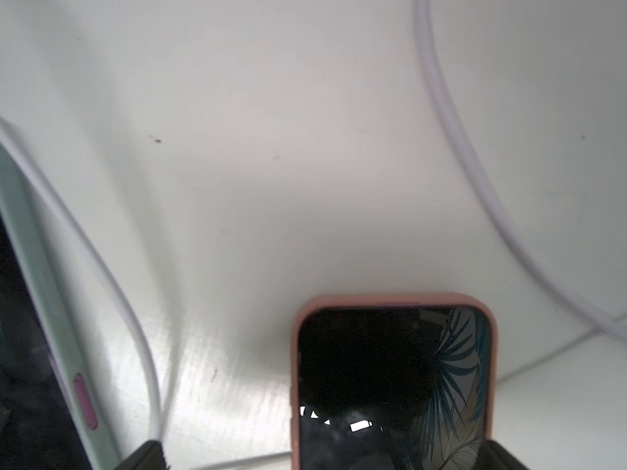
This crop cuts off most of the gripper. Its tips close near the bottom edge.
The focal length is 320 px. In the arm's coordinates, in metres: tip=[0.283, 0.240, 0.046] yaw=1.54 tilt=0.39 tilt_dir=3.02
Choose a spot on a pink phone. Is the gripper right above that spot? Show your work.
Pink phone: at (394, 414)
Where the gripper would land: (318, 411)
Error right in the image ≈ 0.029 m
Error up in the image ≈ -0.001 m
Image right, in the arm's axes = (cos(yaw), sin(yaw)) = (cos(1.54), sin(1.54)) = (0.031, 1.000)
Image up, in the arm's axes = (-sin(yaw), cos(yaw)) = (-1.000, 0.031)
Move = error right · image right + error up · image up = 0.029 · (0.031, 1.000) + (-0.001) · (-1.000, 0.031) = (0.002, 0.029) m
New position = tip + move = (0.283, 0.240) + (0.002, 0.029) = (0.285, 0.269) m
Distance to move = √(0.002² + 0.029²) = 0.029 m
Lined up (within 0.02 m)? 0.029 ≥ 0.02, so no
